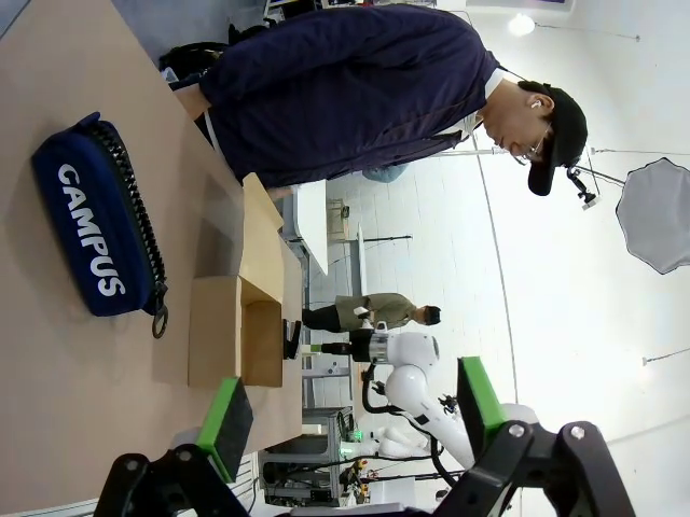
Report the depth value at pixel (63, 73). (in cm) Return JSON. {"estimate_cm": 31.1}
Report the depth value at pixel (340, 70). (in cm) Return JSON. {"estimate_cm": 70.7}
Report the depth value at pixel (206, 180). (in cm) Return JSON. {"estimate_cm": 69.2}
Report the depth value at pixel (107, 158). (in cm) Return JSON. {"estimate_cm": 29.6}
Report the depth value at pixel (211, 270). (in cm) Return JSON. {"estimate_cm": 69.7}
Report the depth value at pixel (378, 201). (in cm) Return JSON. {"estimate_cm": 468.6}
